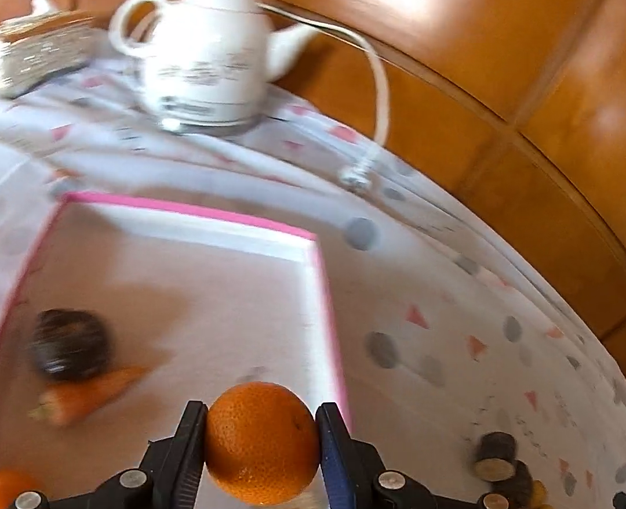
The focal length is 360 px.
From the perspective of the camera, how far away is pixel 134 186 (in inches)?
10.76

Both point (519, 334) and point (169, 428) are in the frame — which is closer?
point (169, 428)

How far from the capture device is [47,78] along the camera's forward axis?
36.7cm

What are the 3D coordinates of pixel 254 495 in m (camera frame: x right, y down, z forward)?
(-0.015, 0.068, 0.083)

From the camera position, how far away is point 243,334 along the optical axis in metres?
0.22

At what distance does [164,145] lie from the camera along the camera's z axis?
0.32 m

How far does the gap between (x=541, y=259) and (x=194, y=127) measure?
508mm

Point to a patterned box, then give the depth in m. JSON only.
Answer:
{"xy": [32, 53], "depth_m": 0.313}

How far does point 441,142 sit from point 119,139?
38.8cm

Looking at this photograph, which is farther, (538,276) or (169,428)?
(538,276)

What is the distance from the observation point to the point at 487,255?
1.439ft

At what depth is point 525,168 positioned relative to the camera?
41.7cm

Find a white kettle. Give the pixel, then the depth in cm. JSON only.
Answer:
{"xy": [206, 70], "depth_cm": 32.1}

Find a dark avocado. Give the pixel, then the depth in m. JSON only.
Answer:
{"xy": [69, 344], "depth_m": 0.138}

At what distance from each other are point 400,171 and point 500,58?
21.3 cm

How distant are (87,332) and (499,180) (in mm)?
495

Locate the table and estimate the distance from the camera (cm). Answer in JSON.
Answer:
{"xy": [449, 285], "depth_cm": 35.6}

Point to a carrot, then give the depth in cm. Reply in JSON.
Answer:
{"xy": [90, 395], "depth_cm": 13.7}

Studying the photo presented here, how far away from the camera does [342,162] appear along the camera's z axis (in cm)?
44.2

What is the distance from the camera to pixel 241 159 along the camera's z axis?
34.3cm

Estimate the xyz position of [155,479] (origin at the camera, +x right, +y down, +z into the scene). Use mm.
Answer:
(-34, 50, 62)

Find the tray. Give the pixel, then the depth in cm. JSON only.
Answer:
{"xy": [319, 285], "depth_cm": 23.6}

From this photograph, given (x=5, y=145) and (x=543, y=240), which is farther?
(x=543, y=240)
